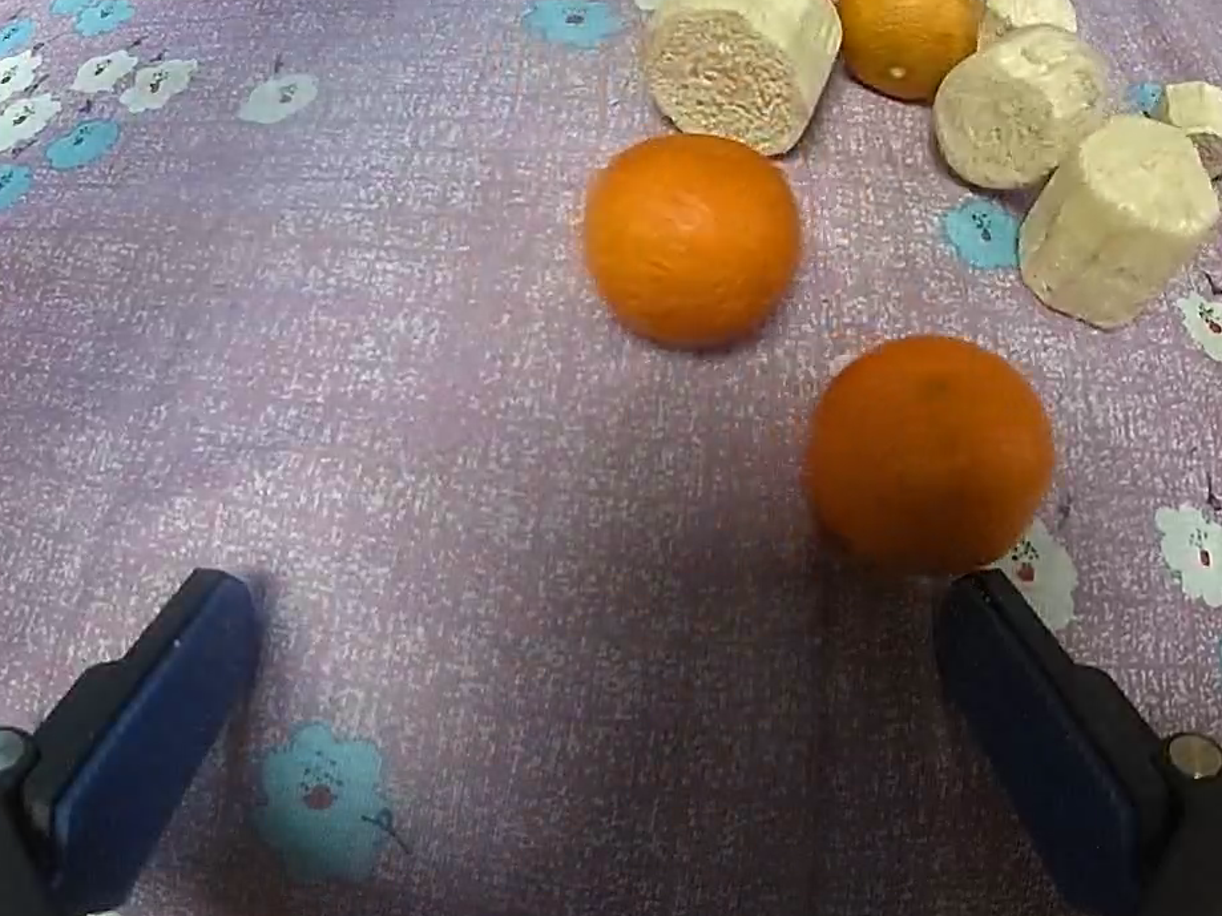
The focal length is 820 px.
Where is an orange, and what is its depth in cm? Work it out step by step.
Position in the image: (692, 225)
Opposite edges: (583, 241), (798, 241)
Size in the image = 798 - 583 = 215 px
True size ≈ 3.2 cm
Distance from the camera = focal length * true size / size in the image = 820 * 3.2 / 215 = 12.2 cm
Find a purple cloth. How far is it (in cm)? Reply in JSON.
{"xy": [596, 819], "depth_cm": 9.4}
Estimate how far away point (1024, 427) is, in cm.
9.6
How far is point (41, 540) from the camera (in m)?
0.11
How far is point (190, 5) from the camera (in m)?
0.20
